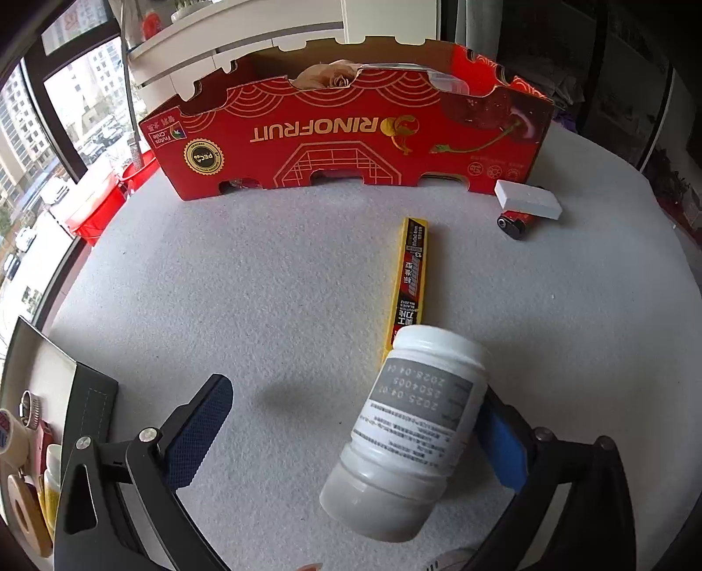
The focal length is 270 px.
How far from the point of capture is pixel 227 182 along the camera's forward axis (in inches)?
7.54

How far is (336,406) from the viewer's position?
111 mm

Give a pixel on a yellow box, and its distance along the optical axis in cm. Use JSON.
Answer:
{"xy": [408, 281], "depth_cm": 12.9}

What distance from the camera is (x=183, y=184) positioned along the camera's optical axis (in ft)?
0.587

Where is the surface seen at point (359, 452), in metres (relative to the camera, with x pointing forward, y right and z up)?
(0.071, 0.005, -0.045)

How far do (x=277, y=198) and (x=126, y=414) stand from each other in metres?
0.178

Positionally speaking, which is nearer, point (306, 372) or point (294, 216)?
point (306, 372)

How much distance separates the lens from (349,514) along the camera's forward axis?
0.211 feet

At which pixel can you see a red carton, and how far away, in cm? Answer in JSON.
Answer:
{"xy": [351, 132], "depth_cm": 14.3}

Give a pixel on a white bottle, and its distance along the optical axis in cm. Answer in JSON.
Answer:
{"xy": [410, 437], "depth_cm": 6.9}

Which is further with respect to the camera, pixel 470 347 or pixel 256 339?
pixel 256 339

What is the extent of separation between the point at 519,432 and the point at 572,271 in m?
0.134

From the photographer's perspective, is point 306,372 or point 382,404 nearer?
point 382,404

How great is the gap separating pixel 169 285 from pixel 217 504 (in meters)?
0.136

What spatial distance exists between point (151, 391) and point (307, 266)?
4.62 inches

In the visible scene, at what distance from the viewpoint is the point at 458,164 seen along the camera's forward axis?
153 millimetres

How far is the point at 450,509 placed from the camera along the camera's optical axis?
82mm

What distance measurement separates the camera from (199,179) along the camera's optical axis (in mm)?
176

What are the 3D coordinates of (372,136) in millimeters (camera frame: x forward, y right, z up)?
(144, 17, 101)

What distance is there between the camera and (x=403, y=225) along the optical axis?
6.26 inches
